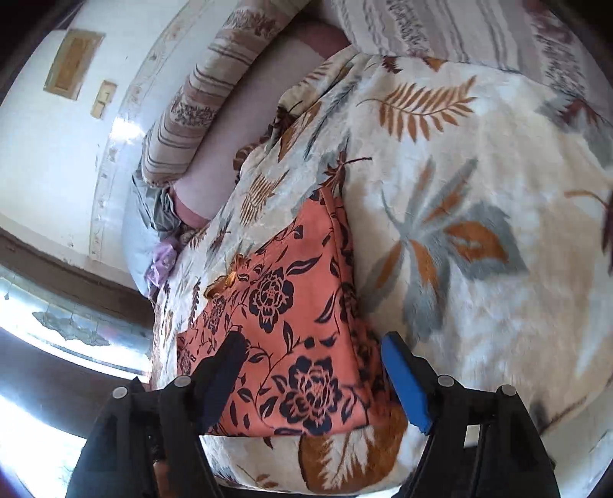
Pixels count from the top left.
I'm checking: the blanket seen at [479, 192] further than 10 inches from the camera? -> No.
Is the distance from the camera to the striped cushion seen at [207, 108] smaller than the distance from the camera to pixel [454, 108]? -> No.
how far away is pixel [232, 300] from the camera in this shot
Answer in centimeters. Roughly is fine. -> 33 centimeters.
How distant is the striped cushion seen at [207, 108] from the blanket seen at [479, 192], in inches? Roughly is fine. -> 24 inches.
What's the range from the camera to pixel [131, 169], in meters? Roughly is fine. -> 0.76 meters.
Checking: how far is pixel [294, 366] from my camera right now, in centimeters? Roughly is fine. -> 20 centimeters.
